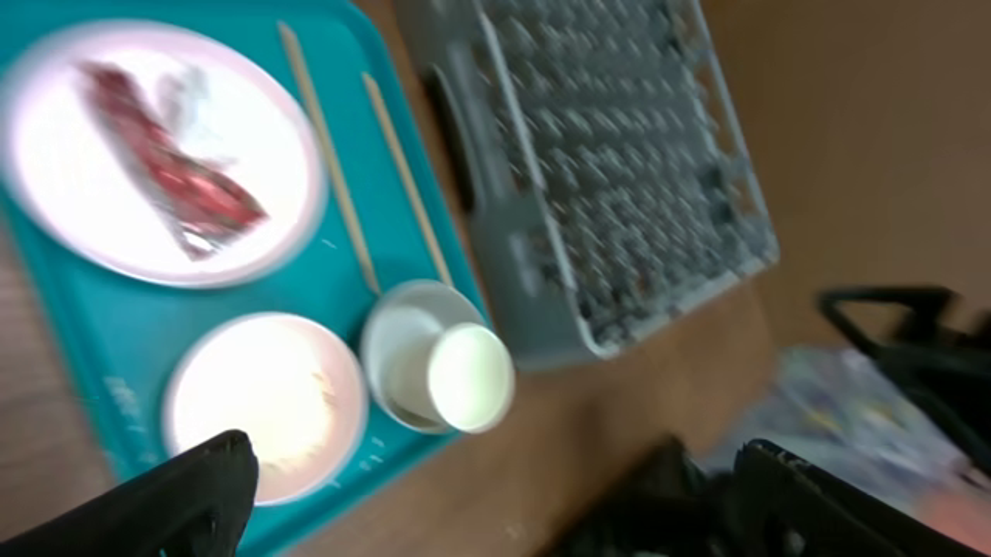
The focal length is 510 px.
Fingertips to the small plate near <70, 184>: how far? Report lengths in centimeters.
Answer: 35.1 cm
